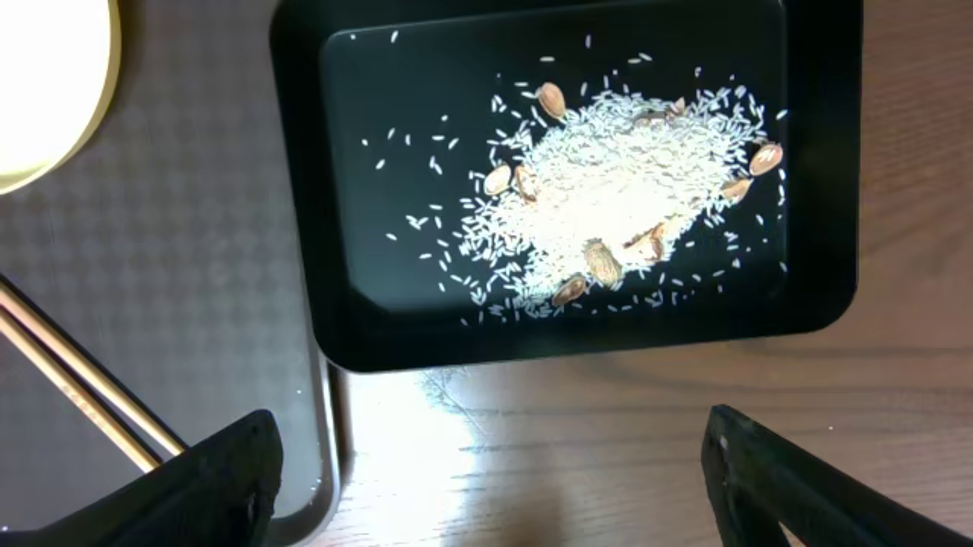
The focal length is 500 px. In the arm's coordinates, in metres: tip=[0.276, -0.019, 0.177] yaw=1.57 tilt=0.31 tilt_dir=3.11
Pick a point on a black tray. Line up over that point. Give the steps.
Black tray: at (362, 84)
Going straight down, the gripper lands at: (480, 294)
Gap right in the picture ≈ -0.064 m
Gap up in the picture ≈ 0.115 m
Picture right, in the arm's axes = (cos(yaw), sin(yaw)) = (cos(1.57), sin(1.57)) = (0.001, 1.000)
Picture up, in the arm's axes = (-sin(yaw), cos(yaw)) = (-1.000, 0.001)
Move = gap right * picture right + gap up * picture up = -0.064 * (0.001, 1.000) + 0.115 * (-1.000, 0.001) = (-0.115, -0.064) m
New position = tip + move = (0.276, -0.019) + (-0.115, -0.064) = (0.161, -0.083) m
Length of the move = sqrt((-0.115)^2 + (-0.064)^2) = 0.132 m
Lined up already (within 0.02 m)? 0.132 >= 0.02, so no
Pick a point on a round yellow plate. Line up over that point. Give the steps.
Round yellow plate: at (58, 32)
Going straight down, the gripper lands at: (480, 294)
Gap right in the picture ≈ -0.222 m
Gap up in the picture ≈ 0.139 m
Picture right, in the arm's axes = (cos(yaw), sin(yaw)) = (cos(1.57), sin(1.57)) = (0.001, 1.000)
Picture up, in the arm's axes = (-sin(yaw), cos(yaw)) = (-1.000, 0.001)
Move = gap right * picture right + gap up * picture up = -0.222 * (0.001, 1.000) + 0.139 * (-1.000, 0.001) = (-0.139, -0.222) m
New position = tip + move = (0.276, -0.019) + (-0.139, -0.222) = (0.137, -0.241) m
Length of the move = sqrt((-0.139)^2 + (-0.222)^2) = 0.262 m
Lined up already (within 0.02 m)? 0.262 >= 0.02, so no
